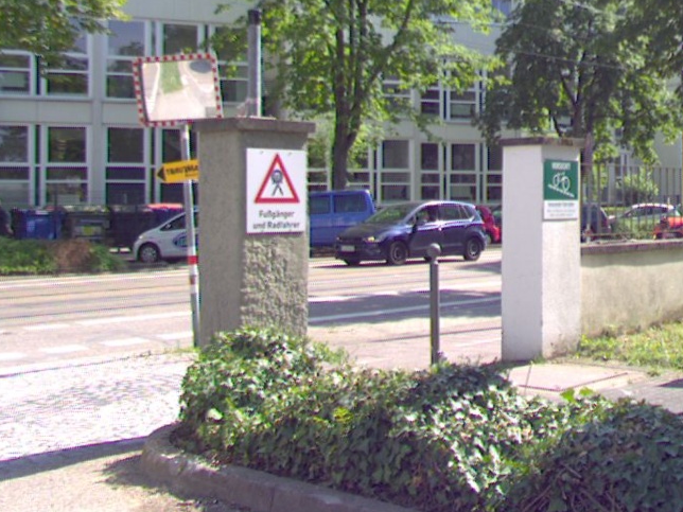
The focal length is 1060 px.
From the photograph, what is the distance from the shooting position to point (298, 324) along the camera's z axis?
7.11 metres

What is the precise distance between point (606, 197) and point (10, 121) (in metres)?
31.8

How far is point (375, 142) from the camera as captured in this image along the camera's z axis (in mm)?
45373

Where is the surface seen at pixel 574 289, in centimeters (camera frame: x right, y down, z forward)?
(202, 30, 908)

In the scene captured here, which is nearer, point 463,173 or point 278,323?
point 278,323

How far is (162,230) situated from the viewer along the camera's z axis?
30051mm

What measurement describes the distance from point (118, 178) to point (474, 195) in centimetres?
1649

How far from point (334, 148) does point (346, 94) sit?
4.48m

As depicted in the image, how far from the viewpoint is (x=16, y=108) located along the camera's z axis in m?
38.3

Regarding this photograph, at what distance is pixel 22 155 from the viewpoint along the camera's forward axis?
1513 inches

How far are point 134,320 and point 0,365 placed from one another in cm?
342

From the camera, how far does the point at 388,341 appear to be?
11703 millimetres

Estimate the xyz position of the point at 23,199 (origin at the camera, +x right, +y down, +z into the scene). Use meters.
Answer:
(-10.45, -1.96, 38.62)

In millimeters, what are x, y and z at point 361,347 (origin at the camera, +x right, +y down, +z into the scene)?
(245, 922, 11345)

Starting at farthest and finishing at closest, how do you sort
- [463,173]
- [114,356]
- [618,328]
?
[463,173]
[114,356]
[618,328]

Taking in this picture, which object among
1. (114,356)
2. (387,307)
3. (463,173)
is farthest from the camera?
(463,173)

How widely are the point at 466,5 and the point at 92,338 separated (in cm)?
2186

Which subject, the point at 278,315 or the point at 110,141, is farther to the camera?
the point at 110,141

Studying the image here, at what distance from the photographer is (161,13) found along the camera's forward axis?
3926 centimetres

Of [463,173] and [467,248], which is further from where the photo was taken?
[463,173]

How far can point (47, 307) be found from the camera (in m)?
17.4

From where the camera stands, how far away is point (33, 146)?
3856 centimetres

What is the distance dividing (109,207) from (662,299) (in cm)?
3120
